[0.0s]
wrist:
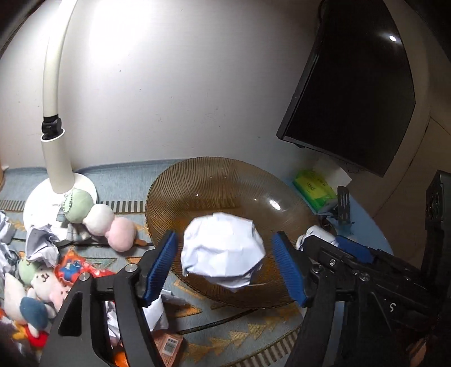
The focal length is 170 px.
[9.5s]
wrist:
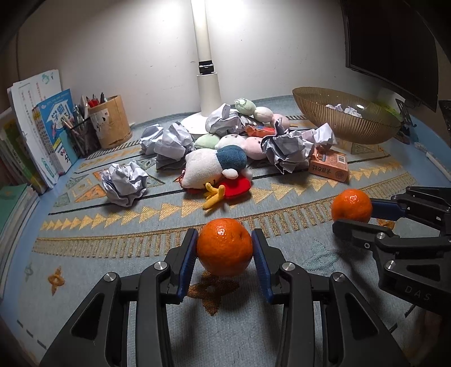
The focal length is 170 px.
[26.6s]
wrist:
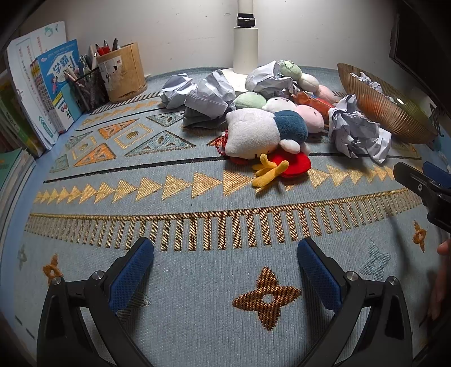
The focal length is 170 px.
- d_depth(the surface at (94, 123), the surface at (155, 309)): 161 mm
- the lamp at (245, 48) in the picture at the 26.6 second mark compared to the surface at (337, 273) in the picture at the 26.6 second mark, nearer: The surface at (337, 273) in the picture at the 26.6 second mark
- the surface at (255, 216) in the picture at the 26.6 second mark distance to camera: 128 mm
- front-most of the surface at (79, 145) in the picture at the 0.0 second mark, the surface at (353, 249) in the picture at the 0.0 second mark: The surface at (353, 249) in the picture at the 0.0 second mark
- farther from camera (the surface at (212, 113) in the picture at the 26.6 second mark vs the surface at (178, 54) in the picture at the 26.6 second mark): The surface at (178, 54) in the picture at the 26.6 second mark
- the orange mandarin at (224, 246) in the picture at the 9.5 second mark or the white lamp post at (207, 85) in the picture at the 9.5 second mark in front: The orange mandarin
